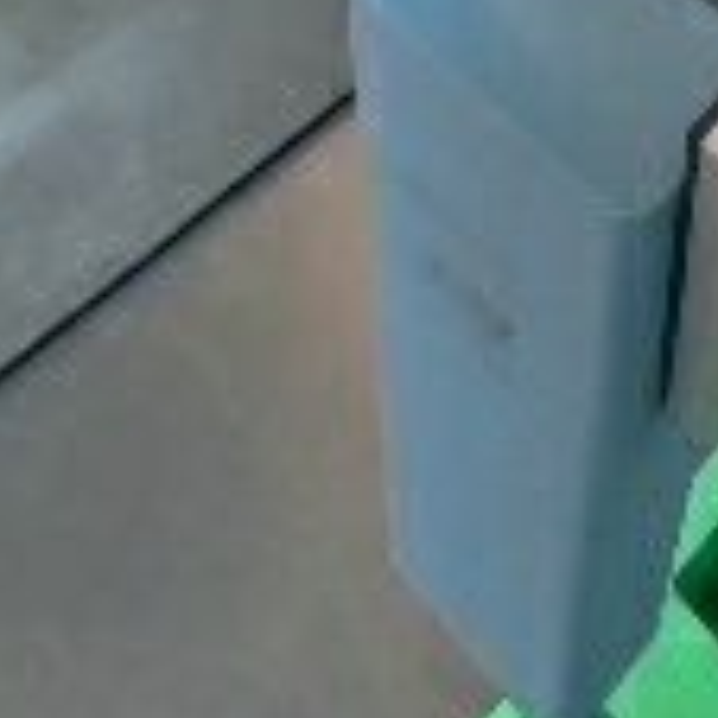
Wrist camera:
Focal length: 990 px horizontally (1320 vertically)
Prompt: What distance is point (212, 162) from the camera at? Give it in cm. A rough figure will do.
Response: 55 cm

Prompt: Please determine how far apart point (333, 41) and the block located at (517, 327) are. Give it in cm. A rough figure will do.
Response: 46 cm

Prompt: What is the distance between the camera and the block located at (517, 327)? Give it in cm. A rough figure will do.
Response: 13 cm

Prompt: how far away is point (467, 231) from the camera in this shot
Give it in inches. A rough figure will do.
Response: 5 in

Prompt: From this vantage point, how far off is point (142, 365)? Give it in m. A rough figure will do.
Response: 0.51 m

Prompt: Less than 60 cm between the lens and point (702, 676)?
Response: Yes

